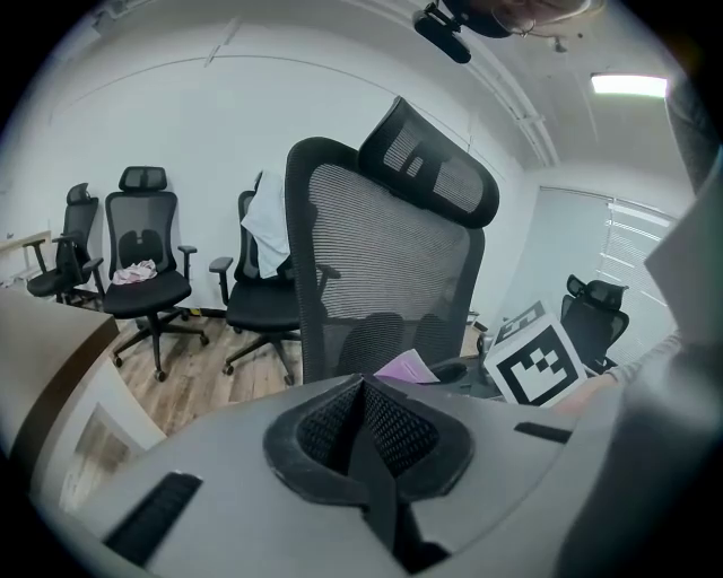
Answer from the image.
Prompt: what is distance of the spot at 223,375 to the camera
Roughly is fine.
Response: 30 inches

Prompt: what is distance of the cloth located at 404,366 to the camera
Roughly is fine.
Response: 8 inches

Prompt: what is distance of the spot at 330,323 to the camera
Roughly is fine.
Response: 10 inches

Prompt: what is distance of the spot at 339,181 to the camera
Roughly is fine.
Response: 9 inches

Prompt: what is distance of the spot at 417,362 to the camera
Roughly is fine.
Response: 8 inches

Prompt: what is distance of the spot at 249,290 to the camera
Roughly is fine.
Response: 34 inches

